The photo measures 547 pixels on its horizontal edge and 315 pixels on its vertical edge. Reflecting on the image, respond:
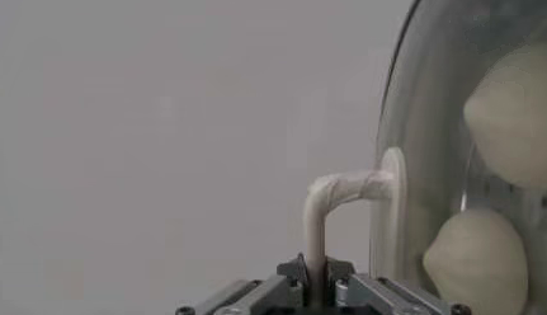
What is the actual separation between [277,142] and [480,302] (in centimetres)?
31.4

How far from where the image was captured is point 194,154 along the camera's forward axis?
0.506 metres

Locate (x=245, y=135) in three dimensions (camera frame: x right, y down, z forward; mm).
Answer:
(-33, -27, 510)

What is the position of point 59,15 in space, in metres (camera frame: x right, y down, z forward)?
(-0.251, -0.166, 0.501)

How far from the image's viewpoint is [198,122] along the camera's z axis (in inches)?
19.96

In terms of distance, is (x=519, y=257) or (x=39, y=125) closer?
(x=519, y=257)

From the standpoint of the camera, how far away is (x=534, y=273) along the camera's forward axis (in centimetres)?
23.6

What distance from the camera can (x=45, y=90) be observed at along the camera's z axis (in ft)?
1.632

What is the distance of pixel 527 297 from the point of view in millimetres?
240

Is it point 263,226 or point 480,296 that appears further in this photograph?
point 263,226

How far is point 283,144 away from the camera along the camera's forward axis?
51.3cm

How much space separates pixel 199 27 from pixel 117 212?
0.242 m

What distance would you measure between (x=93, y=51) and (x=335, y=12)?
11.62 inches

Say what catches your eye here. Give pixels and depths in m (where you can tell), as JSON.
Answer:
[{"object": "lid", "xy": [433, 74]}, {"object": "thin handle", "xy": [325, 203]}, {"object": "baozi", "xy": [537, 116], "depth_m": 0.200}]

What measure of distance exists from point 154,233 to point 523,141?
1.343ft

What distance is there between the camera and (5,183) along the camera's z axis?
49.4 centimetres

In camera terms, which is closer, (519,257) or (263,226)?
(519,257)

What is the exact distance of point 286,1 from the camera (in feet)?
1.695
